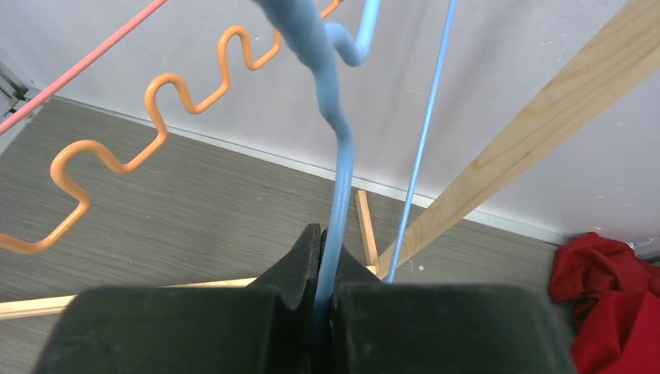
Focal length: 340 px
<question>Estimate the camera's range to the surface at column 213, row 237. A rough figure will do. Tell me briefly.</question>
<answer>Close to 523mm.</answer>
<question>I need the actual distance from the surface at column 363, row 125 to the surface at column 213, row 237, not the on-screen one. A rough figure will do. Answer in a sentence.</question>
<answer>It's about 284mm.</answer>
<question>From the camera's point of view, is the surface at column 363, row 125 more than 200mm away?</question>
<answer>yes</answer>
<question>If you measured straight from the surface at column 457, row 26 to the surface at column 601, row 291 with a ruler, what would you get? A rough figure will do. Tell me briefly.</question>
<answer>Best guess: 453mm.</answer>
